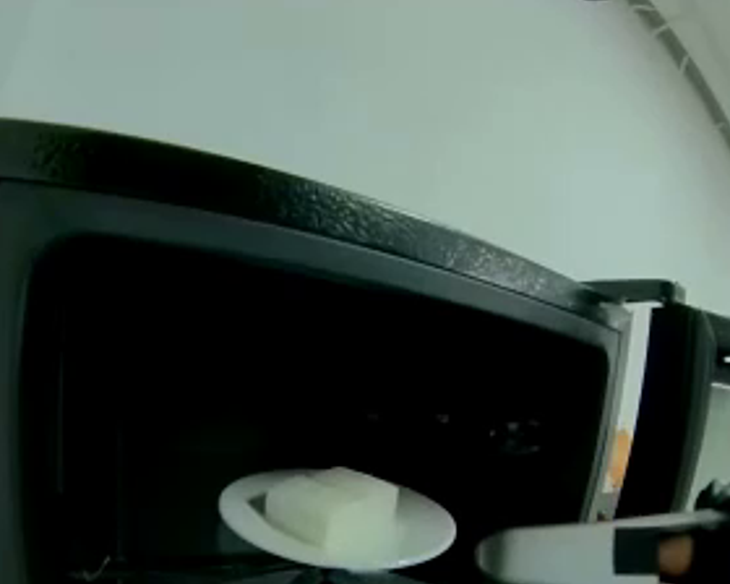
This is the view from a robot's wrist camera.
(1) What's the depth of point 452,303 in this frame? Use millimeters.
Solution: 168
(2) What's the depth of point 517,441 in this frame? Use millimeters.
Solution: 271
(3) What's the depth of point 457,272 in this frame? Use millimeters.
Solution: 169
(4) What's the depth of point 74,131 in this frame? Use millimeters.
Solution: 97
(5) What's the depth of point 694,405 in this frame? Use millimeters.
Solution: 208
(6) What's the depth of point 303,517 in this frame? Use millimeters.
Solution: 193
